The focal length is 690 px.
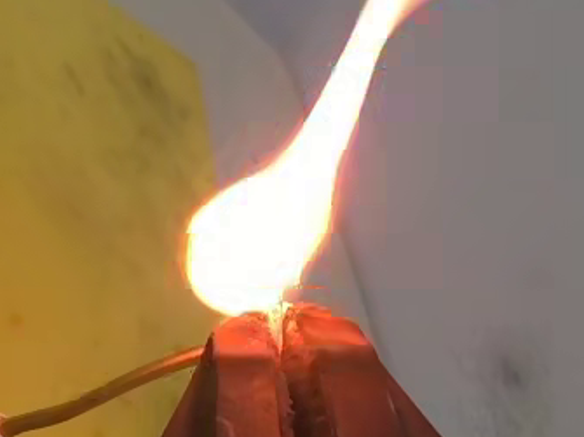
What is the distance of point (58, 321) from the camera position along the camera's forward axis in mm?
280

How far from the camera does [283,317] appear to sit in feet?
0.306

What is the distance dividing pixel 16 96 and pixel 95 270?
0.096 metres

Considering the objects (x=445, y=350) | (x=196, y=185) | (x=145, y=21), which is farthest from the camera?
(x=445, y=350)

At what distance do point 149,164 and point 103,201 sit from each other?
68 millimetres

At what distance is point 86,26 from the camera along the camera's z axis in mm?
424

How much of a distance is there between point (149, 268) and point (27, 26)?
149mm

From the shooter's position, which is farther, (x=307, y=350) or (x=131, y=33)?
(x=131, y=33)

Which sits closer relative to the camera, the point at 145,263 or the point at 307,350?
the point at 307,350

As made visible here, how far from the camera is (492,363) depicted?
0.641m

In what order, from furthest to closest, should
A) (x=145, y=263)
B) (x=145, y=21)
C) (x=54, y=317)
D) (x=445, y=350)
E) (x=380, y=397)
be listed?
(x=445, y=350) → (x=145, y=21) → (x=145, y=263) → (x=54, y=317) → (x=380, y=397)

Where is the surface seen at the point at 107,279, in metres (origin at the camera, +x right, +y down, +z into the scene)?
(-0.090, 0.030, 0.323)

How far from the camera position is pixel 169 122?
0.465 metres

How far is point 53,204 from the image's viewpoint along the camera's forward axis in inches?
12.34

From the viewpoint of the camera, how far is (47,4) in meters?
0.397

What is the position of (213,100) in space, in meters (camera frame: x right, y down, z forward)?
(-0.069, -0.103, 0.601)

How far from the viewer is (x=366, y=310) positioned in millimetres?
714

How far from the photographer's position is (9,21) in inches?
13.89

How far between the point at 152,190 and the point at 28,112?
9.4 cm

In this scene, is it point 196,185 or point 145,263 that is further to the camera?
point 196,185

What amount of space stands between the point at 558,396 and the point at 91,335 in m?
0.458

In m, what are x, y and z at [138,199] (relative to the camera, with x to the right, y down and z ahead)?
(-0.088, -0.011, 0.385)
